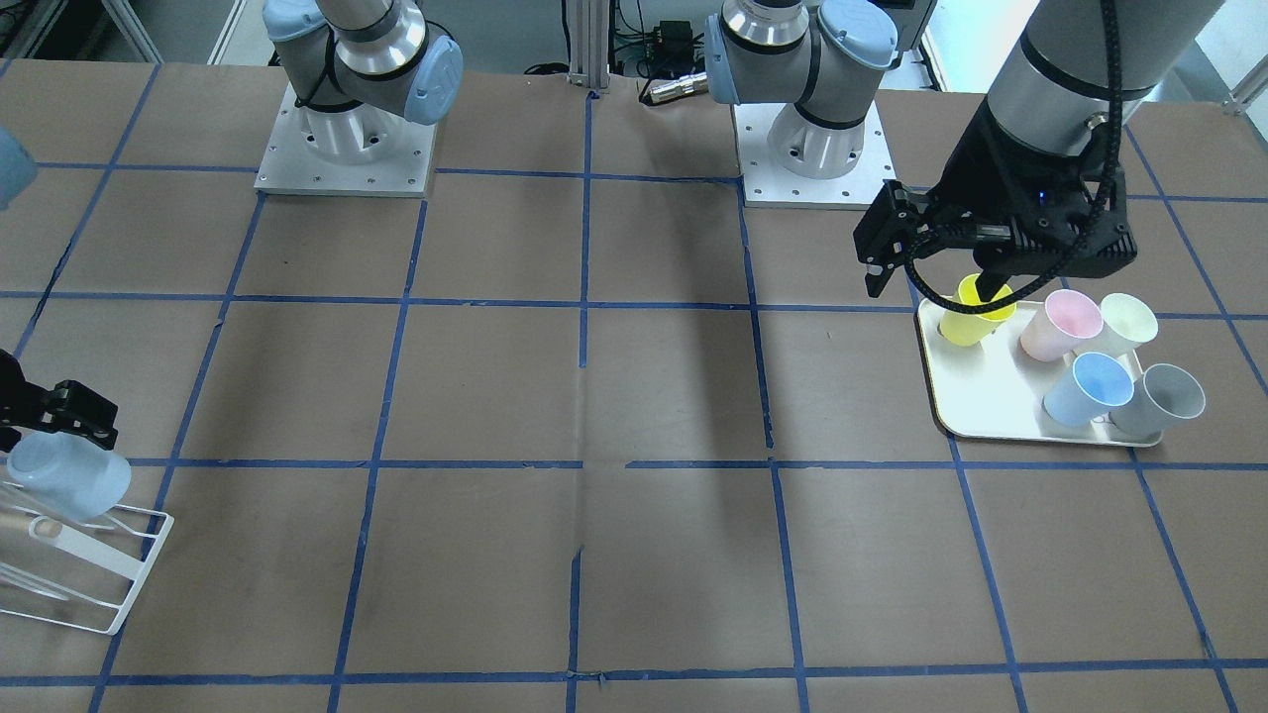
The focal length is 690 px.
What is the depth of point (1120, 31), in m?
0.332
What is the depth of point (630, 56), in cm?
225.4
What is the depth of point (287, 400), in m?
0.874
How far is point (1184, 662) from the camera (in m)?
0.771
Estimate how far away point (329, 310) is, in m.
0.946
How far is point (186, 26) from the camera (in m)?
2.489
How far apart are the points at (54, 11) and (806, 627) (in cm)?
311.2
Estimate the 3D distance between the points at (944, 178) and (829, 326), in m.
0.524
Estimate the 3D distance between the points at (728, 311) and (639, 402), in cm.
19.5
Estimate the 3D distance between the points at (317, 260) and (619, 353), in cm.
45.5
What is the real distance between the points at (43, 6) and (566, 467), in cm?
274.6
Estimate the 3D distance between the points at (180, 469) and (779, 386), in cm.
74.8
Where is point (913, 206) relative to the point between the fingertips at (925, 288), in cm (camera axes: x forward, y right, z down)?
-8.5, -4.4, -4.7
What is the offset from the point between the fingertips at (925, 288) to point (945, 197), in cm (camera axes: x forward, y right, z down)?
-9.8, -2.8, -5.0
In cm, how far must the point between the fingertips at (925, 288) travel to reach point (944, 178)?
12.1
